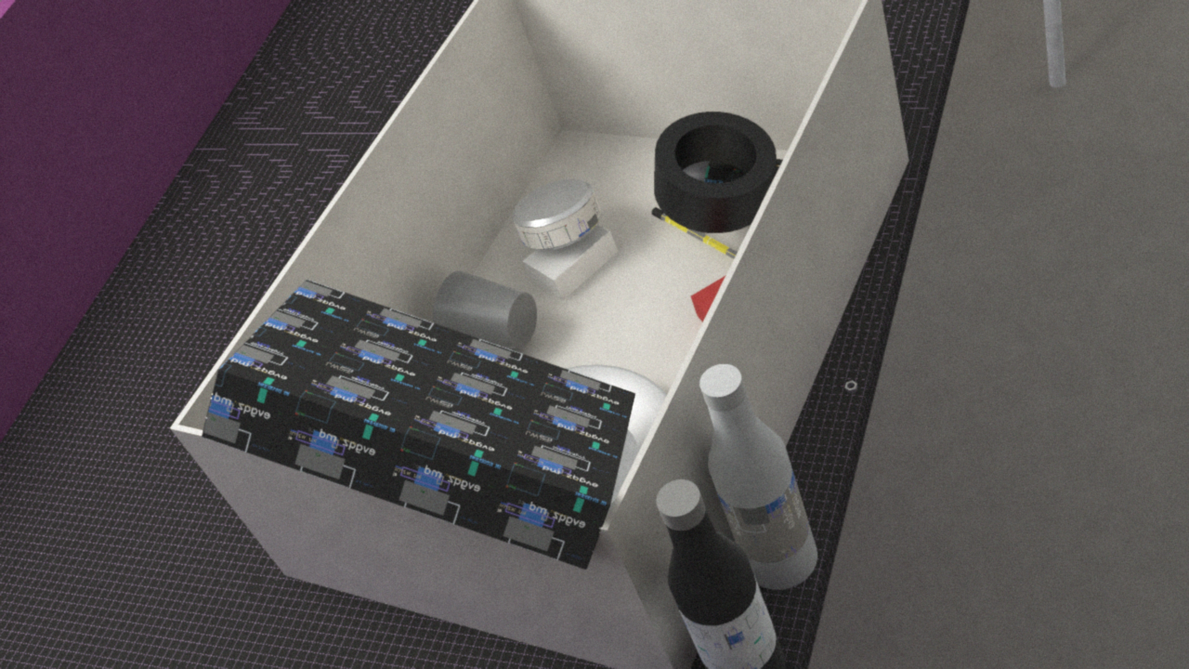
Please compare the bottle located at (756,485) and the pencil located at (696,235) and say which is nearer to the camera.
The bottle is nearer the lens.
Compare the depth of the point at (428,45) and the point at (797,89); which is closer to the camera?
The point at (797,89) is nearer the lens.
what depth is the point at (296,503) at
It's 122 cm away.
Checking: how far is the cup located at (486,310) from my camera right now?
Estimated at 142 cm.
